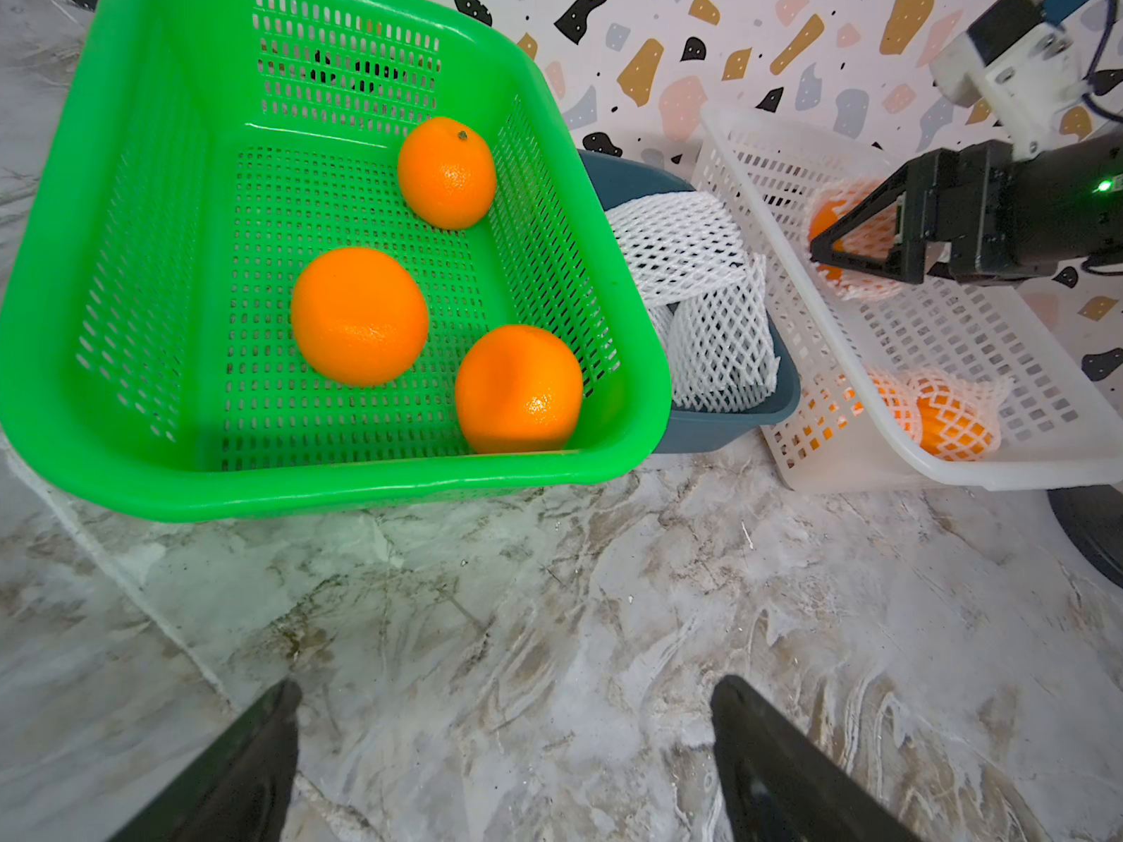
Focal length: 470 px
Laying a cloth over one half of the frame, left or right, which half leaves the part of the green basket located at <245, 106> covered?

left

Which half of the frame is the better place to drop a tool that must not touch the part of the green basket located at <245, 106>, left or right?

right

